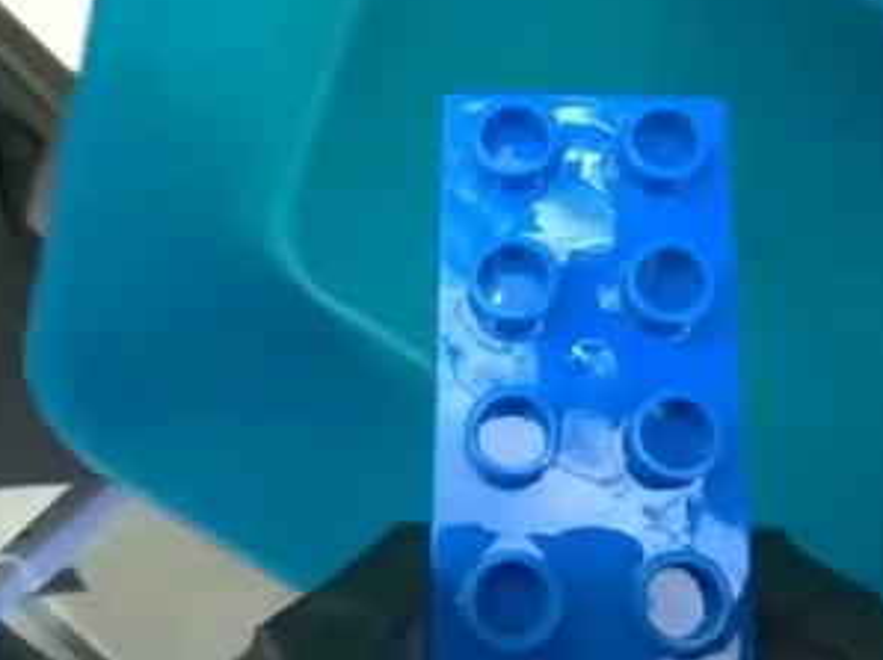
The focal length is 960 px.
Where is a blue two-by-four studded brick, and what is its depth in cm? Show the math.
Location: (591, 566)
Edges: (437, 389), (739, 389)
Apparent size = 739 - 437 = 302 px
Physical size: about 3.1 cm
Depth = focal length * physical size / apparent size = 960 * 3.1 / 302 = 9.9 cm
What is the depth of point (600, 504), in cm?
9.6
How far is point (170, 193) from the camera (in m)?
0.166
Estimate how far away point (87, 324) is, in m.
0.161
